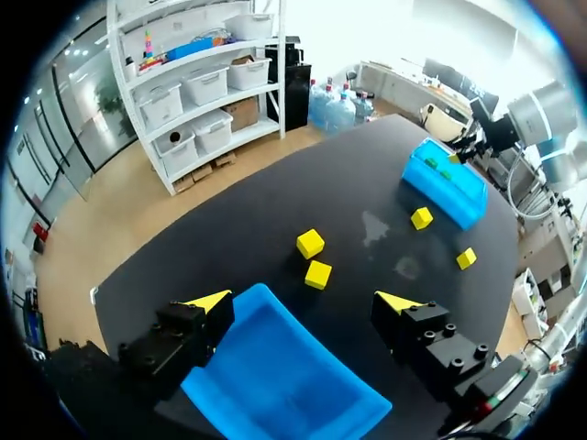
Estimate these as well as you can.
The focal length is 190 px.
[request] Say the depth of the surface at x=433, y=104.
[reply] about 1950 mm
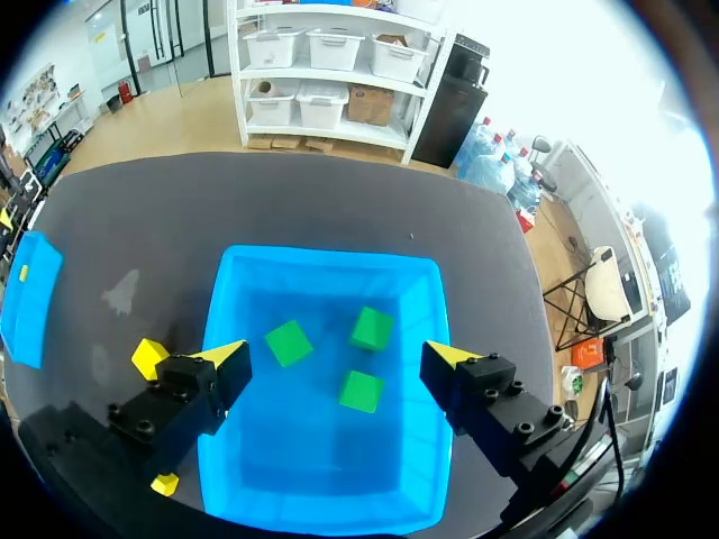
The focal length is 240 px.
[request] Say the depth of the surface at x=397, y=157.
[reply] about 1457 mm
